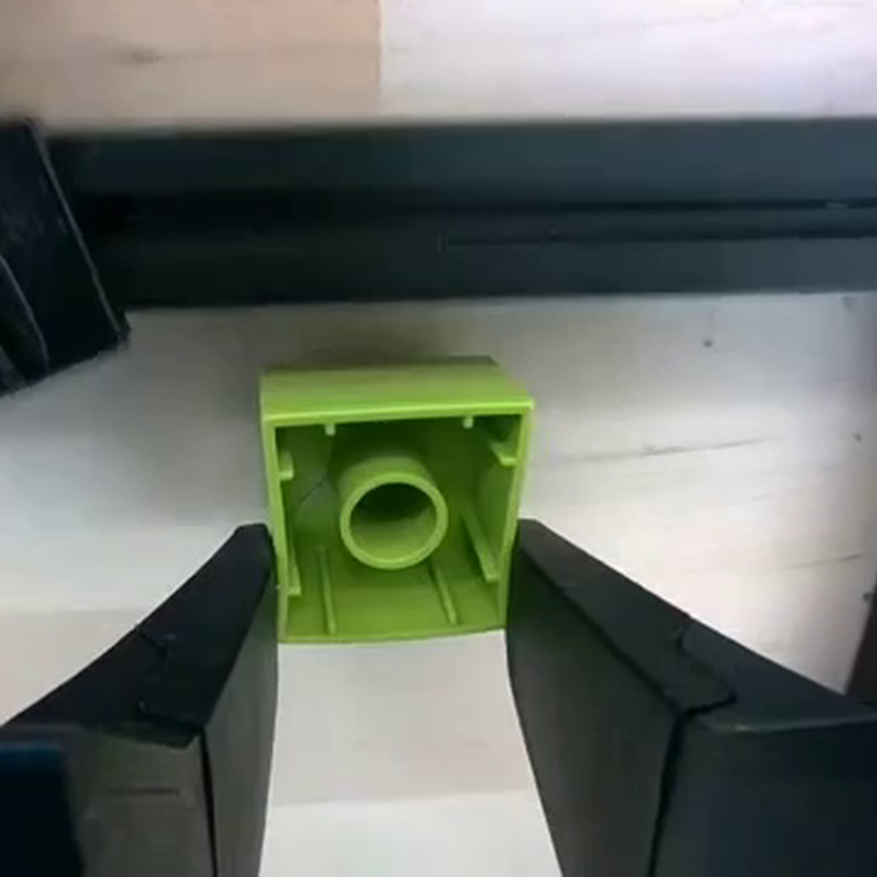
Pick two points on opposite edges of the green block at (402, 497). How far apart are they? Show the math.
True size: about 3.6 cm
Opposite edges: (394, 368), (411, 636)
Apparent size = sqrt((411 - 394)^2 + (636 - 368)^2) = 269 px
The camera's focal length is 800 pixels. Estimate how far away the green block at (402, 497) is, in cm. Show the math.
Distance from the camera = focal length * true size / apparent size = 800 * 3.6 / 269 = 10.7 cm
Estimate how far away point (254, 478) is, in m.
0.120
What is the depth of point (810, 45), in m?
0.098
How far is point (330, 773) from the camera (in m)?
0.142
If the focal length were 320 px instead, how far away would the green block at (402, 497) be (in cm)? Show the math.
Distance from the camera = focal length * true size / apparent size = 320 * 3.6 / 269 = 4.3 cm
